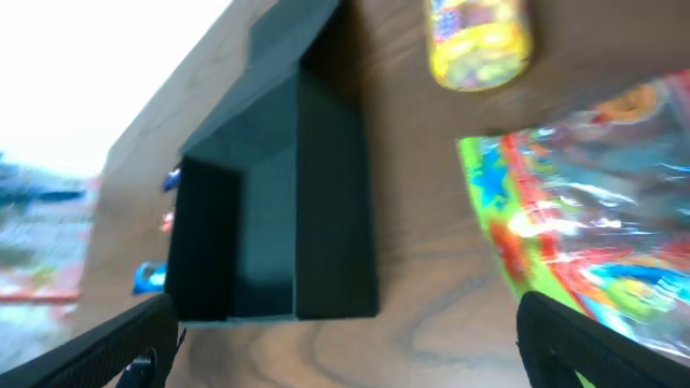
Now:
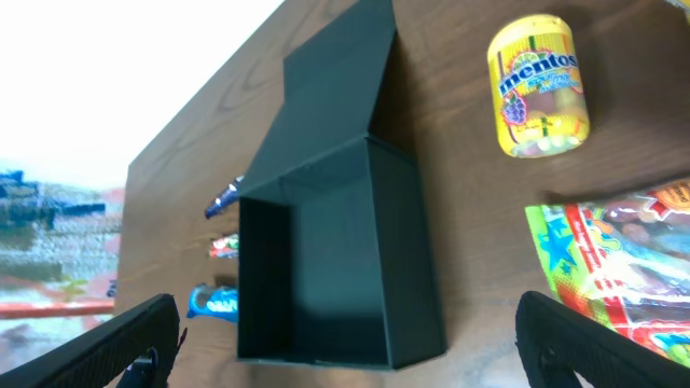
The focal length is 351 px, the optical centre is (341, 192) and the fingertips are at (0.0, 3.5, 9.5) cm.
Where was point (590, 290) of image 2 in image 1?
[523, 226]
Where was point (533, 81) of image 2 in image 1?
out of view
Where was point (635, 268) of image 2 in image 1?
[570, 194]
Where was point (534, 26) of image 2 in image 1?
out of view
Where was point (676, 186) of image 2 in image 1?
[617, 98]
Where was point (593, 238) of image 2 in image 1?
[527, 164]
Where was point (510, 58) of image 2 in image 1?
out of view
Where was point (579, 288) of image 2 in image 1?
[512, 225]
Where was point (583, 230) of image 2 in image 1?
[517, 156]
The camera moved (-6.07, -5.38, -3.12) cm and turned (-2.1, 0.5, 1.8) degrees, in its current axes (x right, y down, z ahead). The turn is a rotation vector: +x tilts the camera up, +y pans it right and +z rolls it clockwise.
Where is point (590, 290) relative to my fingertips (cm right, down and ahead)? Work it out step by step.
In image 1: (523, 226)
Lens distortion: small
Without the rotation = (523, 226) rotated by (2.1, -0.5, -1.8) degrees = (519, 207)
Shift in y = 207 - 290 = -83 px
Pixels from centre = 207 - 192 = 15 px
Depth = (focal length * move down - pixels from centre * move ahead) / shift = (351 * (-5.38) - 15 * (-3.12)) / (-83) = (-1888.38 - (-46.8)) / (-83) = -1841.58 / (-83) = 22.2 cm
Right of the camera: about 15.9 cm
Down from the camera: about 6.3 cm
Offset = (right, down, depth) - fingertips = (15.9, 6.3, 22.2) - (0.0, 3.5, 9.5) = (15.9, 2.8, 12.7) cm
If I closed now, would that point be between the fingertips? no
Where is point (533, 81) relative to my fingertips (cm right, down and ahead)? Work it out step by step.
In image 1: out of view, so can't triangulate
Depth: about 23.1 cm
Right of the camera = (x - centre x) * depth / focal length = (533 - 341) * 23.1 / 351 = 12.6 cm
Down from the camera = (y - centre y) * depth / focal length = (81 - 192) * 23.1 / 351 = -7.3 cm
Offset = (right, down, depth) - fingertips = (12.6, -7.3, 23.1) - (0.0, 3.5, 9.5) = (12.6, -10.8, 13.6) cm
If I closed now, would that point be between the fingertips? no
